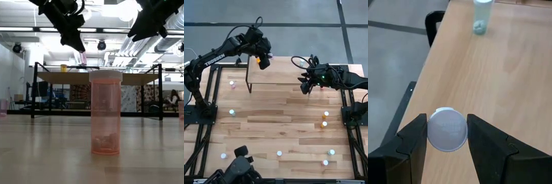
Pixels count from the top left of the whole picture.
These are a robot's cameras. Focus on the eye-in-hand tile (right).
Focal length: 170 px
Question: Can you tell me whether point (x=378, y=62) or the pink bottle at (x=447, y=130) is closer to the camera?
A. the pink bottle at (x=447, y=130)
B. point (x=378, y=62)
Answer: A. the pink bottle at (x=447, y=130)

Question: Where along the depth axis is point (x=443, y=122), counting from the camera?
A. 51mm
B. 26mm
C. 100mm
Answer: C. 100mm

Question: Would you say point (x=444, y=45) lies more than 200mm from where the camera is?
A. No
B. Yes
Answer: B. Yes

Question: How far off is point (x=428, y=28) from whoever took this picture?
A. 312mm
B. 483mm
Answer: B. 483mm

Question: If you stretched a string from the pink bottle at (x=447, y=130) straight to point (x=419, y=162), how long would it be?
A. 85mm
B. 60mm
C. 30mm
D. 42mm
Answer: C. 30mm

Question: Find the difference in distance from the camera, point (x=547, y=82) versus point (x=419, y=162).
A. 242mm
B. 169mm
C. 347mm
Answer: B. 169mm

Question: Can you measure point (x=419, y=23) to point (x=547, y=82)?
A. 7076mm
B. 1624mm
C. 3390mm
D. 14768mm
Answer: B. 1624mm

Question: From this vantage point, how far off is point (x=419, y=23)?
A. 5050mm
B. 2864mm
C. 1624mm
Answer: C. 1624mm

